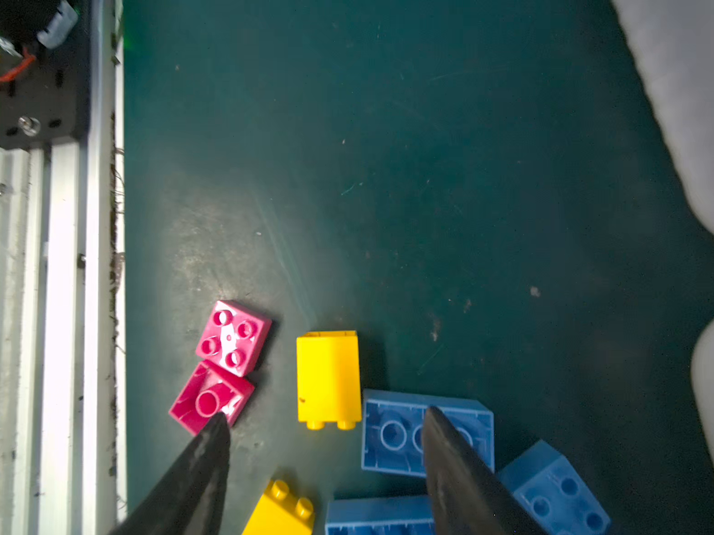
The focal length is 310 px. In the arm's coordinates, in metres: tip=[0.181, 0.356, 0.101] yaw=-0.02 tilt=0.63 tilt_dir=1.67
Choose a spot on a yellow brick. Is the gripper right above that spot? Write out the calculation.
Yellow brick: at (327, 351)
Spot straight below the gripper: (327, 378)
Error right in the picture ≈ 0.001 m
Error up in the picture ≈ 0.013 m
Picture right, in the arm's axes = (cos(yaw), sin(yaw)) = (cos(-0.02), sin(-0.02)) = (1.000, -0.020)
Picture up, in the arm's axes = (-sin(yaw), cos(yaw)) = (0.020, 1.000)
Move = error right · picture right + error up · picture up = 0.001 · (1.000, -0.020) + 0.013 · (0.020, 1.000) = (0.001, 0.013) m
New position = tip + move = (0.181, 0.356) + (0.001, 0.013) = (0.182, 0.369) m
Distance to move = √(0.001² + 0.013²) = 0.013 m
Lined up (within 0.02 m)? 0.013 < 0.02, so yes
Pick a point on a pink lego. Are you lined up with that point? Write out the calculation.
Pink lego: at (236, 328)
Spot straight below the gripper: (327, 378)
Error right in the picture ≈ -0.050 m
Error up in the picture ≈ 0.023 m
Picture right, in the arm's axes = (cos(yaw), sin(yaw)) = (cos(-0.02), sin(-0.02)) = (1.000, -0.020)
Picture up, in the arm's axes = (-sin(yaw), cos(yaw)) = (0.020, 1.000)
Move = error right · picture right + error up · picture up = -0.050 · (1.000, -0.020) + 0.023 · (0.020, 1.000) = (-0.050, 0.024) m
New position = tip + move = (0.181, 0.356) + (-0.050, 0.024) = (0.131, 0.380) m
Distance to move = √((-0.050)² + 0.024²) = 0.055 m
Lined up (within 0.02 m)? 0.055 ≥ 0.02, so no
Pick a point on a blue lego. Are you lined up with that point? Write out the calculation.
Blue lego: at (543, 482)
Spot straight below the gripper: (327, 378)
Error right in the picture ≈ 0.103 m
Error up in the picture ≈ -0.045 m
Picture right, in the arm's axes = (cos(yaw), sin(yaw)) = (cos(-0.02), sin(-0.02)) = (1.000, -0.020)
Picture up, in the arm's axes = (-sin(yaw), cos(yaw)) = (0.020, 1.000)
Move = error right · picture right + error up · picture up = 0.103 · (1.000, -0.020) + (-0.045) · (0.020, 1.000) = (0.102, -0.047) m
New position = tip + move = (0.181, 0.356) + (0.102, -0.047) = (0.283, 0.309) m
Distance to move = √(0.102² + (-0.047)²) = 0.112 m
Lined up (within 0.02 m)? 0.112 ≥ 0.02, so no
